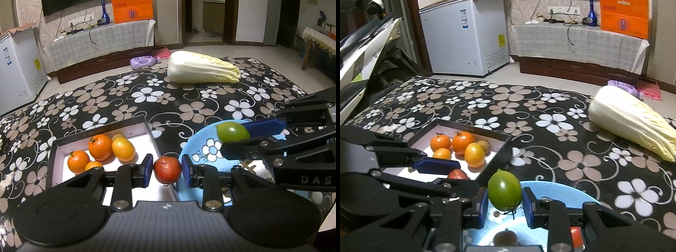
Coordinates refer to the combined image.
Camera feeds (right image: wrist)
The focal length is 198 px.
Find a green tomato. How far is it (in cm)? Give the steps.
Position in the image: (505, 192)
Opposite edges: (495, 208), (514, 175)
Size in pixels = sqrt((514 - 495)^2 + (208 - 175)^2) = 38 px
True size: about 2.9 cm
Depth = focal length * true size / size in pixels = 198 * 2.9 / 38 = 15.1 cm
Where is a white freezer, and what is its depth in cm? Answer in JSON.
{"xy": [465, 48], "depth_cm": 180.6}
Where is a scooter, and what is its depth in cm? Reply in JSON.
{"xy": [354, 59], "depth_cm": 84.5}
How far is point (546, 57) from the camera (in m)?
1.679
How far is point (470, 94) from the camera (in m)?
0.554
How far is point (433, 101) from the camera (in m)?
0.556
